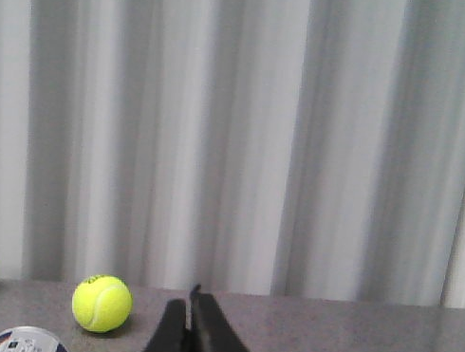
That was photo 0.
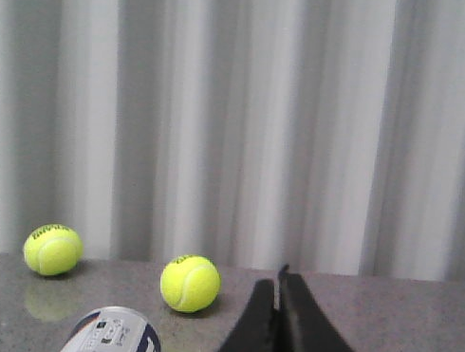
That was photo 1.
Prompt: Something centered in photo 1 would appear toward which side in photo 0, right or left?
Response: Left

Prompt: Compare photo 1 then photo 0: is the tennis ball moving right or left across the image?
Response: Left

